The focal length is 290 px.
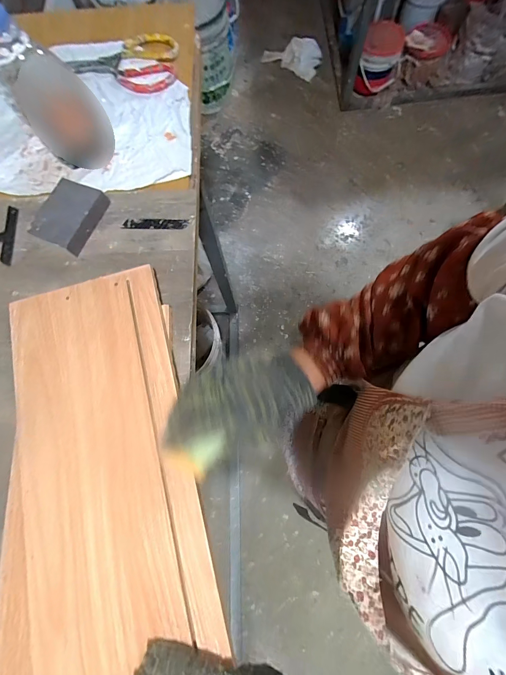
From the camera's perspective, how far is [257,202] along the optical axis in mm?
1382

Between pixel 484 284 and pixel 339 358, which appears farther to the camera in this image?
pixel 339 358

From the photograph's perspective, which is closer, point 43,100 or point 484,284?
point 484,284

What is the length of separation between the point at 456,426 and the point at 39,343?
0.423m

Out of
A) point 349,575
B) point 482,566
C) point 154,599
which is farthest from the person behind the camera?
point 154,599

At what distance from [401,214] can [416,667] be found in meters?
1.492

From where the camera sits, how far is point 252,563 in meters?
1.043

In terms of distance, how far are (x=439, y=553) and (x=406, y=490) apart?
36 millimetres

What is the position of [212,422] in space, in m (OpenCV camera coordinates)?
(-0.035, 0.073, 0.252)

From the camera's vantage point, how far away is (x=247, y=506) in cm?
108.0

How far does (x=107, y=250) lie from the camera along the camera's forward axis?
414mm

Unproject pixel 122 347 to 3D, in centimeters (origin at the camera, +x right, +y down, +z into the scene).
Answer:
(-15.6, 1.2, 35.1)

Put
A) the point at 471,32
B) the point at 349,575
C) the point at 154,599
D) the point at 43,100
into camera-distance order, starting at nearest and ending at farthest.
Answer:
the point at 349,575 < the point at 154,599 < the point at 43,100 < the point at 471,32

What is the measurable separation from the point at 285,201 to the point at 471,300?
1288 mm

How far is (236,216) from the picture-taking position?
1.380m

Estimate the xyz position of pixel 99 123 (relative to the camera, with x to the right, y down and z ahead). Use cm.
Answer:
(-23.0, -32.2, 43.9)

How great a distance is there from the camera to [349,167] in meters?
1.421

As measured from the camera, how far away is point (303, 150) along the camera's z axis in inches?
55.48

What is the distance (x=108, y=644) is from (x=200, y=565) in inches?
4.35

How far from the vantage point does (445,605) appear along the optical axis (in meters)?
0.170

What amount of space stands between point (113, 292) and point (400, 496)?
36.4 centimetres

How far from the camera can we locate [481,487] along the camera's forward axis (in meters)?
0.170

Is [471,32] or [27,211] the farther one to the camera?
[471,32]
